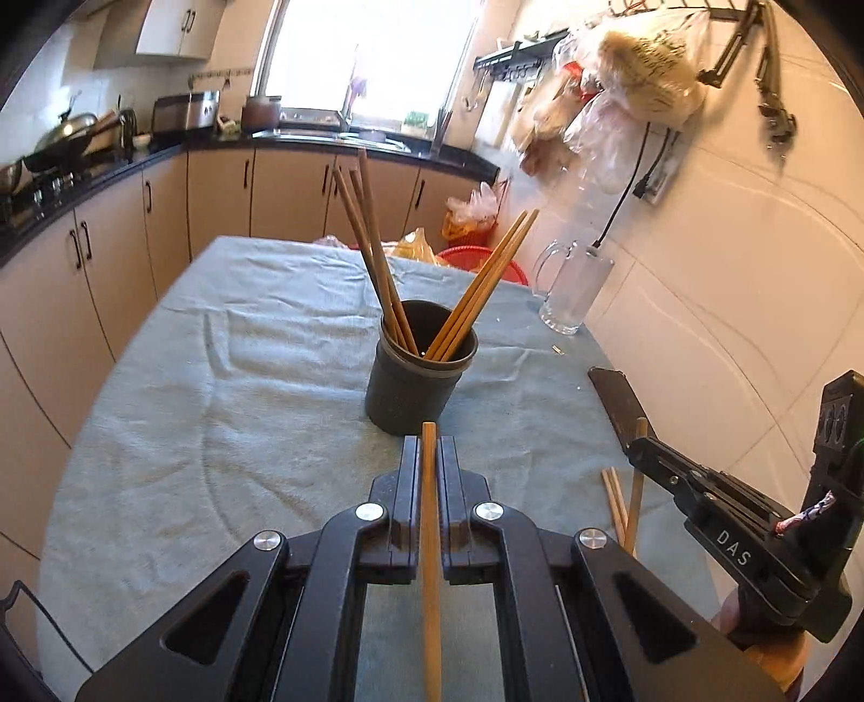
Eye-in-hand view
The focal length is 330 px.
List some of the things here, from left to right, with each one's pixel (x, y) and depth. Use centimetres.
brown pot: [259, 113], 116.9 cm
metal sink: [351, 139], 128.0 cm
dark gray cup: [405, 391], 26.4 cm
red plastic basket: [467, 258], 101.0 cm
white plastic bag: [482, 205], 117.1 cm
clear glass mug: [580, 279], 49.3 cm
white plastic bag: [607, 139], 55.4 cm

